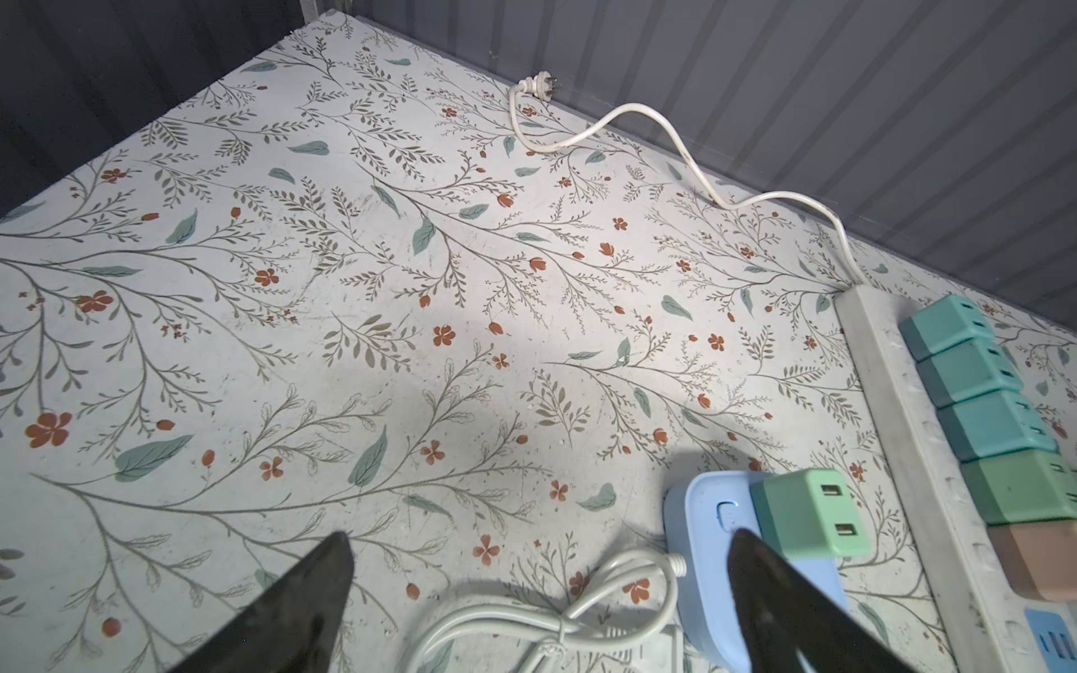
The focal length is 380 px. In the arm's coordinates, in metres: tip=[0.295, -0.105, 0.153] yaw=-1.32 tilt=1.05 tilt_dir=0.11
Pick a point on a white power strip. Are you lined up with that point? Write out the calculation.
White power strip: pixel (981, 608)
Going straight down, the gripper lands at: (475, 577)
Offset right in the image ≈ 0.321 m
Offset up in the image ≈ -0.017 m
Image right, in the arm's axes = (cos(yaw), sin(yaw)) = (cos(-1.32), sin(-1.32)) = (0.248, -0.969)
Image up, in the arm's axes = (-sin(yaw), cos(yaw)) = (0.969, 0.248)
Move = offset right × image right + offset up × image up = 0.321 × (0.248, -0.969) + (-0.017) × (0.969, 0.248) = (0.063, -0.315) m
New position = tip + move = (0.295, -0.105) + (0.063, -0.315) = (0.358, -0.420) m
Length of the move = √(0.063² + (-0.315)²) = 0.321 m
Lined up (within 0.02 m)? 0.321 ≥ 0.02, so no
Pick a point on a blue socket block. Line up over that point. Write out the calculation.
Blue socket block: pixel (951, 321)
Going straight down, the gripper lands at: (475, 577)
Offset right in the image ≈ 0.379 m
Offset up in the image ≈ 0.172 m
Image right, in the arm's axes = (cos(yaw), sin(yaw)) = (cos(-1.32), sin(-1.32)) = (0.248, -0.969)
Image up, in the arm's axes = (-sin(yaw), cos(yaw)) = (0.969, 0.248)
Move = offset right × image right + offset up × image up = 0.379 × (0.248, -0.969) + 0.172 × (0.969, 0.248) = (0.261, -0.325) m
New position = tip + move = (0.295, -0.105) + (0.261, -0.325) = (0.556, -0.430) m
Length of the move = √(0.261² + (-0.325)²) = 0.417 m
Lined up before moving (within 0.02 m)? 0.417 ≥ 0.02, so no
